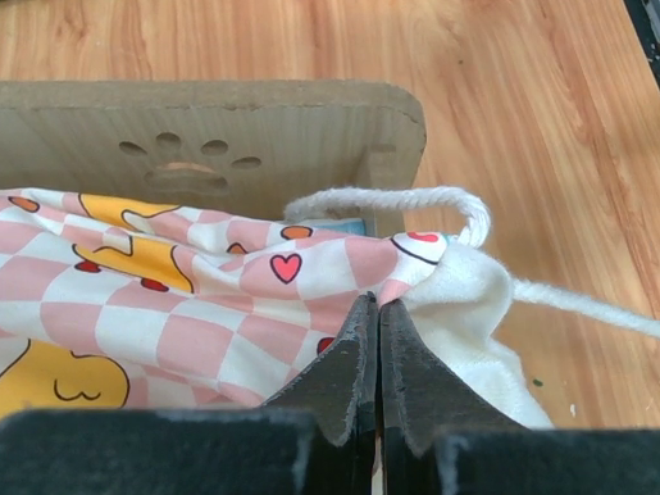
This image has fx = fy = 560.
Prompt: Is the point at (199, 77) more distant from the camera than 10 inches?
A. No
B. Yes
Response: B. Yes

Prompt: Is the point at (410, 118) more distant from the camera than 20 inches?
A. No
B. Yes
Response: A. No

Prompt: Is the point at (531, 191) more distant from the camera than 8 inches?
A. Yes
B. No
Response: A. Yes

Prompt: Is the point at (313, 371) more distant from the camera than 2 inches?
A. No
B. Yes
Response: B. Yes

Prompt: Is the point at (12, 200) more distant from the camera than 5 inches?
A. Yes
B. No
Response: A. Yes

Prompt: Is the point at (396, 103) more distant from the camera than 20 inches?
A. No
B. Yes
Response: A. No

